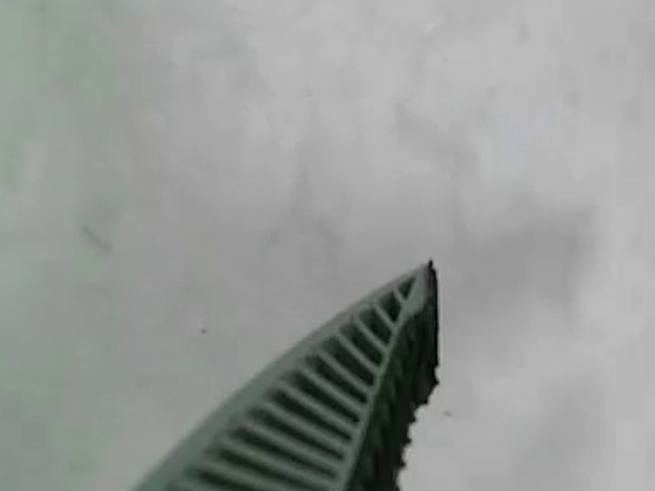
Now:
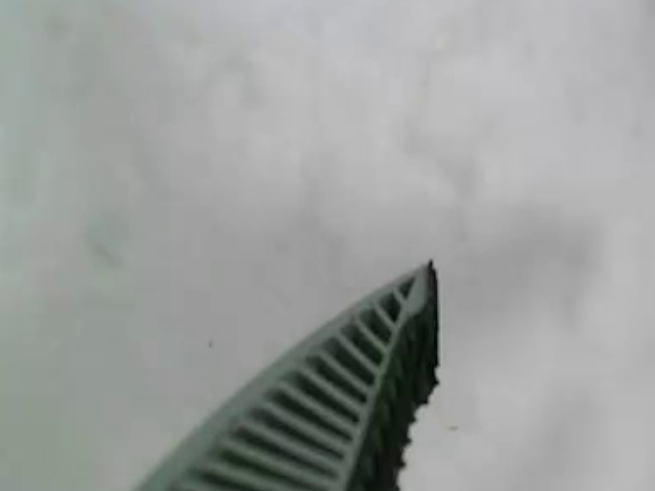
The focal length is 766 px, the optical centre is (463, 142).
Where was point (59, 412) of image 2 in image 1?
[54, 402]
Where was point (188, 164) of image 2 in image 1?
[181, 152]
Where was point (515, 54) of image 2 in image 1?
[510, 40]
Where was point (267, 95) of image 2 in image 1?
[260, 82]
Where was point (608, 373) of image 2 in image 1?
[605, 360]
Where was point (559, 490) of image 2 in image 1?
[556, 477]
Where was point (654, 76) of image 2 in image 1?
[650, 61]
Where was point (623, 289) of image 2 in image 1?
[620, 275]
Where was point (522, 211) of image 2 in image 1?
[518, 198]
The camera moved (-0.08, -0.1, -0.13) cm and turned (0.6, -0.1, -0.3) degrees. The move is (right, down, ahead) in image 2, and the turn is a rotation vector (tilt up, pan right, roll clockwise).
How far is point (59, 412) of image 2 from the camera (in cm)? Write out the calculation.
Match in image 1: (54, 402)
Lens distortion: small
With the camera's turn undone = (54, 402) rotated by (-0.6, 0.1, 0.3) degrees = (53, 409)
Shift in x = 53 − 59 = -6 px, too small to triangulate
Estimated depth ≈ 16.1 cm
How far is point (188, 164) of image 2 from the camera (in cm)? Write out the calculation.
Match in image 1: (181, 152)
Lens distortion: small
With the camera's turn undone = (181, 152) rotated by (-0.6, 0.1, 0.3) degrees = (182, 159)
Shift in x = 182 − 188 = -6 px, too small to triangulate
Estimated depth ≈ 16.0 cm
